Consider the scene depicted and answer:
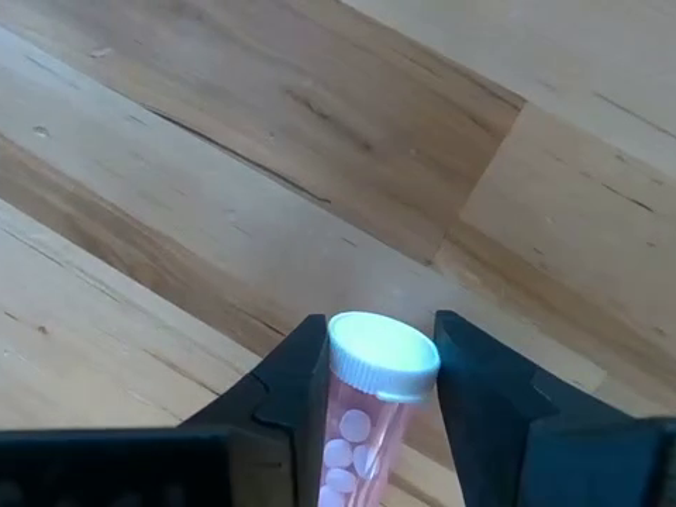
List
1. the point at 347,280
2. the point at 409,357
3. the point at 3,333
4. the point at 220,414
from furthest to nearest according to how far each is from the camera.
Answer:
the point at 3,333 → the point at 347,280 → the point at 409,357 → the point at 220,414

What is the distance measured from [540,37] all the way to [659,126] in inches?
1.26

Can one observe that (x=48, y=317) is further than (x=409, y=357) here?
Yes

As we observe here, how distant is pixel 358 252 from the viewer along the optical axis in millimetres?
115

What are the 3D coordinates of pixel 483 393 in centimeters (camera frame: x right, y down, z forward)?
(2.3, 2.3, 7.3)

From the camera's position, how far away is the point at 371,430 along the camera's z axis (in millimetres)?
103

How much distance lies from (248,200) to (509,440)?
0.267 feet

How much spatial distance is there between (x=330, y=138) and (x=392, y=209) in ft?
0.074

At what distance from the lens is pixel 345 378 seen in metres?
0.096

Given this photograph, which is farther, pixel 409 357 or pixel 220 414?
pixel 409 357

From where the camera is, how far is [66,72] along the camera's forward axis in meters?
0.120

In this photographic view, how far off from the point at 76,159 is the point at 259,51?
59 mm

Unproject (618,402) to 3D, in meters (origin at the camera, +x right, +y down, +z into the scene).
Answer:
(0.068, 0.036, 0.110)

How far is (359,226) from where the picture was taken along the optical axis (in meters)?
0.113

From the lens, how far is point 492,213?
107 millimetres

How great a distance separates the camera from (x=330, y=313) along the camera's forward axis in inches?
4.68

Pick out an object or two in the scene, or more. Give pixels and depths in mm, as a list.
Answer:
- translucent pink bottle (359, 424): 102 mm

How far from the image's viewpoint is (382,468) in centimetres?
11.4
